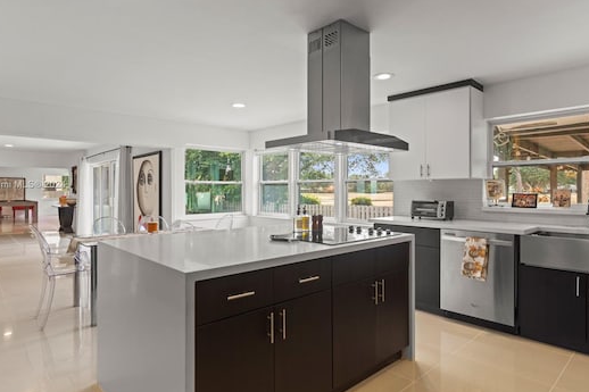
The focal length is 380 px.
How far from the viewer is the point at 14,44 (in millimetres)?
2832

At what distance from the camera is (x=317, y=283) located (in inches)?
86.4

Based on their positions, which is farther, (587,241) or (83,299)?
(83,299)

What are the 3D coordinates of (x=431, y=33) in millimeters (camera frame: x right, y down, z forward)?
(996, -1185, 2761)

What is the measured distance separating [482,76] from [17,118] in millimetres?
5274

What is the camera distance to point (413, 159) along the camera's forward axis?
433cm

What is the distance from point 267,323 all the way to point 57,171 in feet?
50.8

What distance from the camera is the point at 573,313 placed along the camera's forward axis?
123 inches

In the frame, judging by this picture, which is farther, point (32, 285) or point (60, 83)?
point (32, 285)

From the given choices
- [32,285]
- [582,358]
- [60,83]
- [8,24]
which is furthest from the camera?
[32,285]

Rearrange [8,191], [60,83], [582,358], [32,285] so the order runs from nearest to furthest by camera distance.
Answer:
[582,358], [60,83], [32,285], [8,191]

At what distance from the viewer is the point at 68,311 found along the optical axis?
3.92 meters

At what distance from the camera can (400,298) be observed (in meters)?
2.89

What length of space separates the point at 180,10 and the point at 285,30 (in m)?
0.73

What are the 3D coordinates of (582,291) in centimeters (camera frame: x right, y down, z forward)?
(226, 75, 307)

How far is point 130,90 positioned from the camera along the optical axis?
4.18m

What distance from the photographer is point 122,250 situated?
7.03 ft

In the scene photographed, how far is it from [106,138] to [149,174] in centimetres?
174

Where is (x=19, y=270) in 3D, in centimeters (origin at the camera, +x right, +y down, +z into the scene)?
(-416, 113, 567)

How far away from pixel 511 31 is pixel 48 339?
4.38 meters

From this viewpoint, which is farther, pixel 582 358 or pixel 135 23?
pixel 582 358

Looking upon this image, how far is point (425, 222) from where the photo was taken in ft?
13.6

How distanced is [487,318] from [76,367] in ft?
11.3
